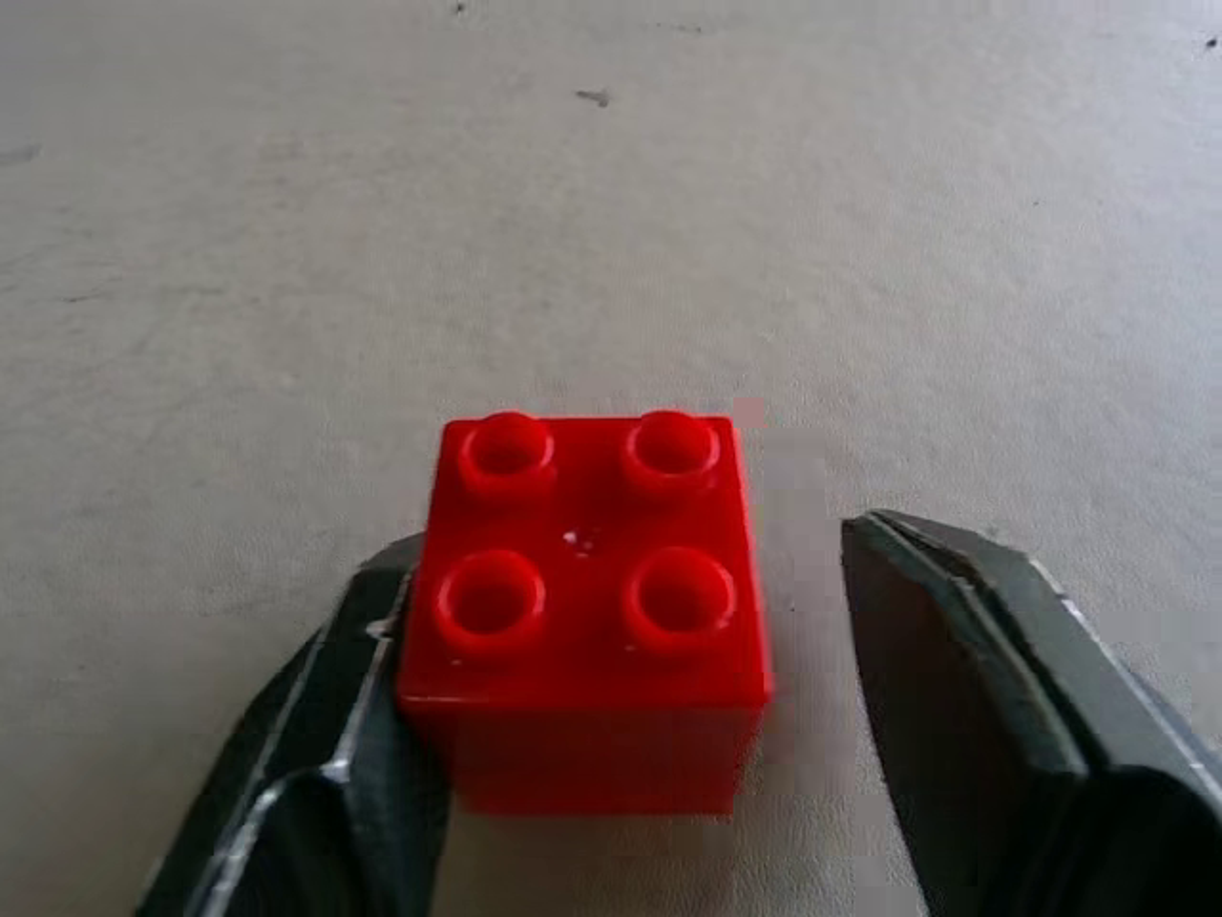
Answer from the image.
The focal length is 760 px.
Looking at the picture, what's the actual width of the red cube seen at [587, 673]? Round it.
3 cm

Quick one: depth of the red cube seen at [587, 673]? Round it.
7 cm

